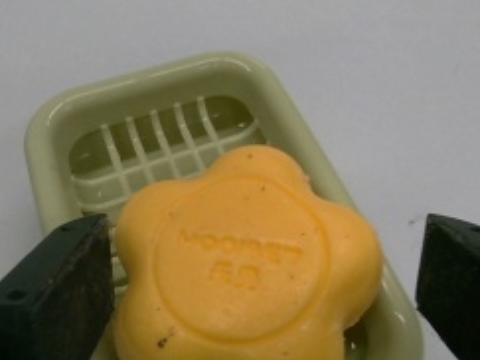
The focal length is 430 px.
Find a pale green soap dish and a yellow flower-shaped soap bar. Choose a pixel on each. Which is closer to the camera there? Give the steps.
Pale green soap dish: at (133, 131), depth ≈ 14.9 cm
Yellow flower-shaped soap bar: at (251, 258), depth ≈ 8.1 cm
Depths: 8.1 < 14.9
Closer: yellow flower-shaped soap bar
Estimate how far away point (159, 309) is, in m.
0.09
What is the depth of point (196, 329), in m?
0.09
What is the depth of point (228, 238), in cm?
8.3
